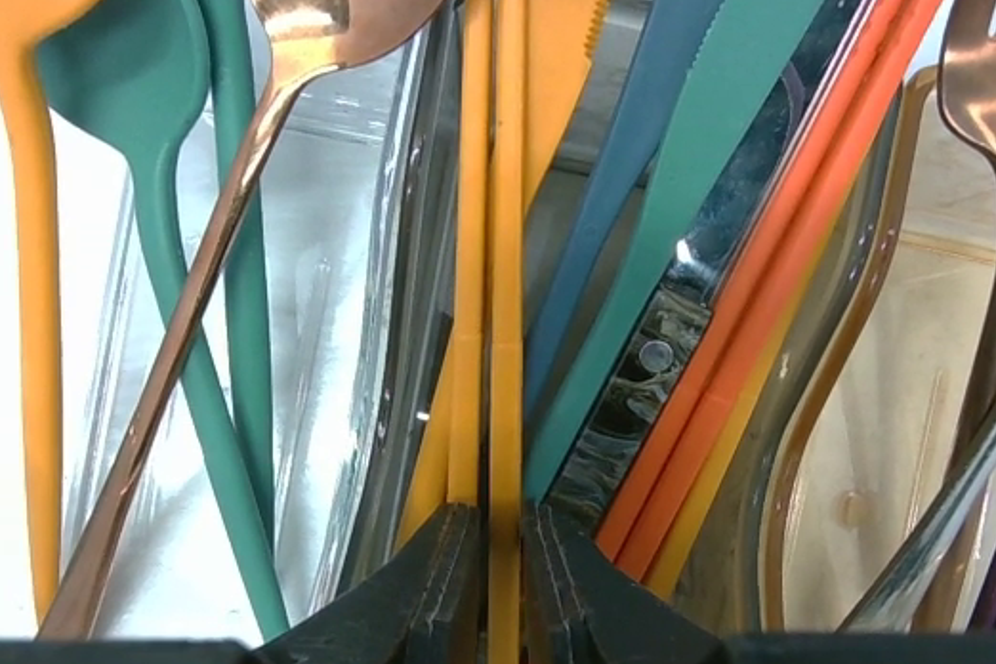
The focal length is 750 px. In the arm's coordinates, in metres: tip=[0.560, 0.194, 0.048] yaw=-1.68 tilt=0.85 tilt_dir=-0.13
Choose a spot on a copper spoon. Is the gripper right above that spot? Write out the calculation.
Copper spoon: pixel (336, 16)
Spot straight below the gripper: (488, 510)
Error right in the picture ≈ -0.024 m
Error up in the picture ≈ 0.077 m
Picture right, in the arm's axes = (cos(yaw), sin(yaw)) = (cos(-1.68), sin(-1.68)) = (-0.109, -0.994)
Picture up, in the arm's axes = (-sin(yaw), cos(yaw)) = (0.994, -0.109)
Move = error right × picture right + error up × picture up = -0.024 × (-0.109, -0.994) + 0.077 × (0.994, -0.109) = (0.079, 0.015) m
Target = tip + move = (0.560, 0.194) + (0.079, 0.015) = (0.639, 0.209) m
Distance to move = √(0.079² + 0.015²) = 0.080 m
Lined up (within 0.02 m)? 0.080 ≥ 0.02, so no
